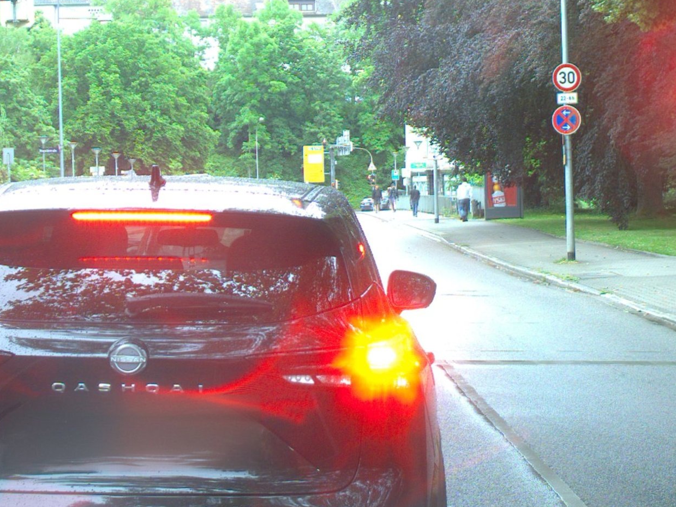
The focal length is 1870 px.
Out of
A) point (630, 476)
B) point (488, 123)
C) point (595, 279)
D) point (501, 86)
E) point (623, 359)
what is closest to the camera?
point (630, 476)

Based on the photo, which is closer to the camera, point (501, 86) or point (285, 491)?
point (285, 491)

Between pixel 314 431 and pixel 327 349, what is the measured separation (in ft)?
0.76

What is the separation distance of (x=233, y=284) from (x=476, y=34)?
5357cm

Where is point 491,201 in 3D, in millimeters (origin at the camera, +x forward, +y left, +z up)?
(79611, -6530, 2221)

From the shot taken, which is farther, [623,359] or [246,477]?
[623,359]

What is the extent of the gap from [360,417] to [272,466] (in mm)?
312

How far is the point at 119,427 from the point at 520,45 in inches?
1810

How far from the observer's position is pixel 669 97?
2061 inches

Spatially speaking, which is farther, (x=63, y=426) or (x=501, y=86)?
(x=501, y=86)

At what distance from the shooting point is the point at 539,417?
13496 millimetres

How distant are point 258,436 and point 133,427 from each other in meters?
0.35

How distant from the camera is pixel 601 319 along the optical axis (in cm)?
2386

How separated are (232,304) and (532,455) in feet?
22.3

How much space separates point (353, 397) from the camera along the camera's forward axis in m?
5.20

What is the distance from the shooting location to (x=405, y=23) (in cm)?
5882

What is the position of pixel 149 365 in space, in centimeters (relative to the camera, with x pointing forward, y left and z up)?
(511, 52, -30)

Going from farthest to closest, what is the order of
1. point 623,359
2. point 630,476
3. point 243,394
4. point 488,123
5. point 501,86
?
point 488,123, point 501,86, point 623,359, point 630,476, point 243,394

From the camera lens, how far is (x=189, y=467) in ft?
16.9

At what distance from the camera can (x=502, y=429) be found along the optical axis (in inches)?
506

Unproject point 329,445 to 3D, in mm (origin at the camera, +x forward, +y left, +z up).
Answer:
(5169, 24, -525)

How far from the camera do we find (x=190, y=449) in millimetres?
5130

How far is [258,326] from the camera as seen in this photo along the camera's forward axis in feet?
16.9
